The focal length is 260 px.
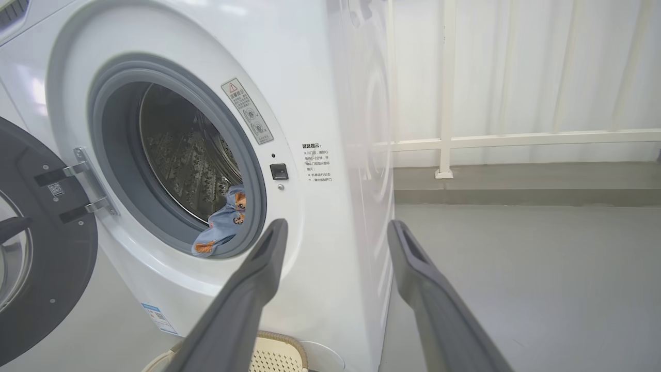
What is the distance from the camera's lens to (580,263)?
691 mm

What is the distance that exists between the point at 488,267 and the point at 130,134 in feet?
3.101

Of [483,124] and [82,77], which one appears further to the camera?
[483,124]

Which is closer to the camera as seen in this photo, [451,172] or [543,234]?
[543,234]

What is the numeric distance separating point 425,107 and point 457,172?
0.342 meters

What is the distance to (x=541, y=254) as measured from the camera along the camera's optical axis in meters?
0.745

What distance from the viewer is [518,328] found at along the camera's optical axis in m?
0.564

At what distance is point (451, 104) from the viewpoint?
1.038m

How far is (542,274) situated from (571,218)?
0.355m

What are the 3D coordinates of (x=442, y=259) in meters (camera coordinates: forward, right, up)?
(0.806, 0.361, -0.170)

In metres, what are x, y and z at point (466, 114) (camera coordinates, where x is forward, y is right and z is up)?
(1.067, 0.582, 0.390)

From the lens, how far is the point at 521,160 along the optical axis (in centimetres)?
112.4

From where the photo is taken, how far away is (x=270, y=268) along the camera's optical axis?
0.084m

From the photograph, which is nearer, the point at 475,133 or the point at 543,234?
the point at 543,234

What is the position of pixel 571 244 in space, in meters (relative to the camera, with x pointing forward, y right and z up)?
(0.759, 0.751, -0.119)

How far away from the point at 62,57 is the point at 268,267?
51.5cm

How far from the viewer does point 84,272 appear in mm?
469

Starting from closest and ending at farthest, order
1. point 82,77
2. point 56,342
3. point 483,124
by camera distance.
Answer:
point 82,77, point 56,342, point 483,124

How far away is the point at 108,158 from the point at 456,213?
1.082 m

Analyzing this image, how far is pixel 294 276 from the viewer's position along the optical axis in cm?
39.6

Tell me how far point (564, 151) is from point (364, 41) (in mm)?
1196

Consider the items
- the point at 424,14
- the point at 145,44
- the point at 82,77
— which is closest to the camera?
the point at 145,44

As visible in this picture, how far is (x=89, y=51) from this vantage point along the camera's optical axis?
0.336 m
